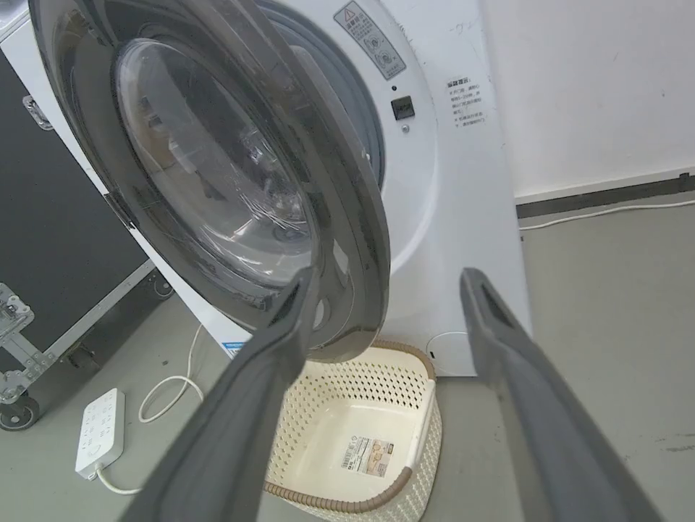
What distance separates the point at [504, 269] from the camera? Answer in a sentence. The point at [504, 269] has a depth from the camera of 44.6 cm.
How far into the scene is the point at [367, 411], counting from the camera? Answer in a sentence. Along the camera's viewing axis, the point at [367, 411] is 65.8 cm out.
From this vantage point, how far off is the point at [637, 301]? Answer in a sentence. Relative to the camera, the point at [637, 301] sits at a depth of 61.3 cm.
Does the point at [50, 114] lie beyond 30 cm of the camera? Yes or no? Yes
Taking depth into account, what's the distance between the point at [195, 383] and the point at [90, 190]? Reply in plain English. Straight-line distance, the point at [195, 383] to the point at [90, 190]: 73.7 cm.
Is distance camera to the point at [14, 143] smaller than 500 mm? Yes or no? No
